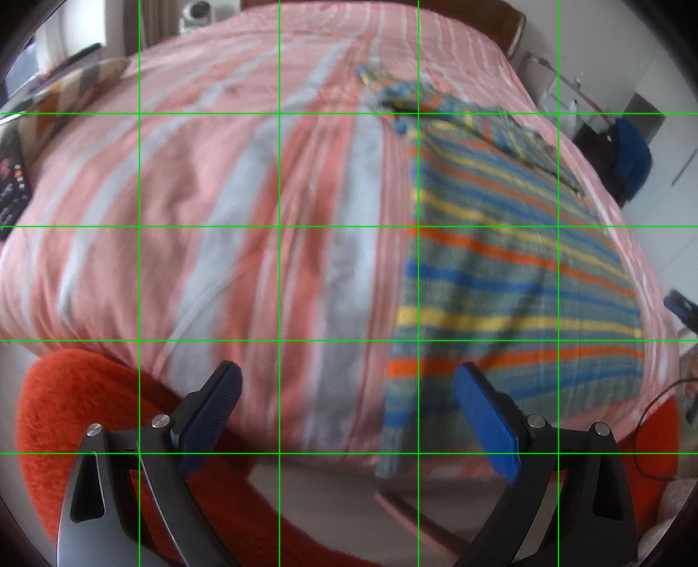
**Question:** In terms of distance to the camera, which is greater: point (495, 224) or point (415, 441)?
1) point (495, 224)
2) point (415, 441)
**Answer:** 1

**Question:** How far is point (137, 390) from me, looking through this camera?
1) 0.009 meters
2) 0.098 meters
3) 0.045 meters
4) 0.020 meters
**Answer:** 2

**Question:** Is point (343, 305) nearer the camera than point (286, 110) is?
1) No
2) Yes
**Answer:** 2

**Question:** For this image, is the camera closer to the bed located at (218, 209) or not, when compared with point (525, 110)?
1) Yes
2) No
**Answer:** 1

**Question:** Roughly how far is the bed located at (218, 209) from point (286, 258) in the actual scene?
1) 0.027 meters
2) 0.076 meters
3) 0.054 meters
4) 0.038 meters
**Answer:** 3

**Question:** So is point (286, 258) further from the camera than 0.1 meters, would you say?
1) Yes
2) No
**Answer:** 1

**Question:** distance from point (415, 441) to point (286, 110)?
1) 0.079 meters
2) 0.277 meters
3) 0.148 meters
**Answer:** 2

